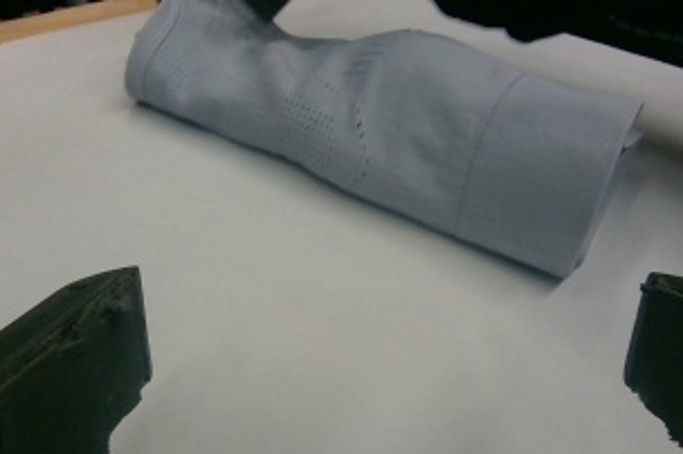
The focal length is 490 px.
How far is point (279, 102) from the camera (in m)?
0.257
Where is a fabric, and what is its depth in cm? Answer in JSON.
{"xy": [475, 147], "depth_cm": 22.6}
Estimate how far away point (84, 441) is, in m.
0.071
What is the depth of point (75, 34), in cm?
37.9
